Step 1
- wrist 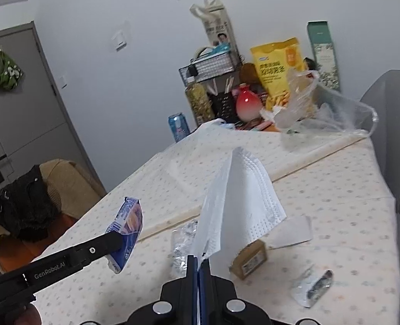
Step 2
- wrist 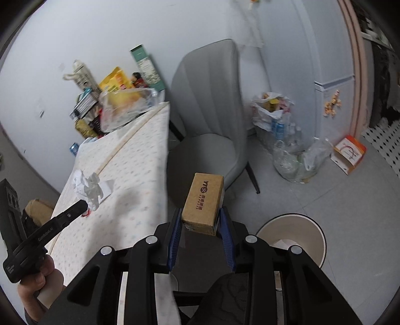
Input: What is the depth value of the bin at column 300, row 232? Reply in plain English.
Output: The z-distance from the camera to the bin at column 300, row 232 is 44.3 centimetres.
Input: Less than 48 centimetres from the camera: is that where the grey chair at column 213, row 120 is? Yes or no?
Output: no
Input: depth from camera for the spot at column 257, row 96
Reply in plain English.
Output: The depth of the spot at column 257, row 96 is 100.1 centimetres.
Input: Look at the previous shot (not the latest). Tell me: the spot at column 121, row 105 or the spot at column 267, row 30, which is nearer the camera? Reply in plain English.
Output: Looking at the spot at column 121, row 105 and the spot at column 267, row 30, what sits nearer the lens is the spot at column 267, row 30.
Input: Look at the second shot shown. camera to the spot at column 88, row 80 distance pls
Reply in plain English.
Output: The distance from the camera to the spot at column 88, row 80 comes out to 69.4 centimetres.
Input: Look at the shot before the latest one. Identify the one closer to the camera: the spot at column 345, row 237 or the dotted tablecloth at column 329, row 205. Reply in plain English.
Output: Looking at the spot at column 345, row 237 and the dotted tablecloth at column 329, row 205, the camera sits closer to the spot at column 345, row 237.
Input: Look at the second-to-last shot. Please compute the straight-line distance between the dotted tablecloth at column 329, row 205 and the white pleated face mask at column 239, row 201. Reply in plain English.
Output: Between the dotted tablecloth at column 329, row 205 and the white pleated face mask at column 239, row 201, the distance is 26.8 centimetres.
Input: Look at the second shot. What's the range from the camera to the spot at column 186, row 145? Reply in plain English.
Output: The range from the camera to the spot at column 186, row 145 is 85.7 centimetres.
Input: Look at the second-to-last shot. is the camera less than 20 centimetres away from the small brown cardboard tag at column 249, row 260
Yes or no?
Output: no
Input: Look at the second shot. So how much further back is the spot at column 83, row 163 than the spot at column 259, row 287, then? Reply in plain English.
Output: With the spot at column 259, row 287 set to zero depth, the spot at column 83, row 163 sits at 51.0 centimetres.
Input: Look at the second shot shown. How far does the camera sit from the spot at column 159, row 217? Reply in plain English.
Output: From the look of it, the spot at column 159, row 217 is 22.9 centimetres from the camera.
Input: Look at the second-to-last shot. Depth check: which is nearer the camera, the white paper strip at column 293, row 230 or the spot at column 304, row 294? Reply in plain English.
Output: In the depth comparison of the white paper strip at column 293, row 230 and the spot at column 304, row 294, the closer one is the spot at column 304, row 294.
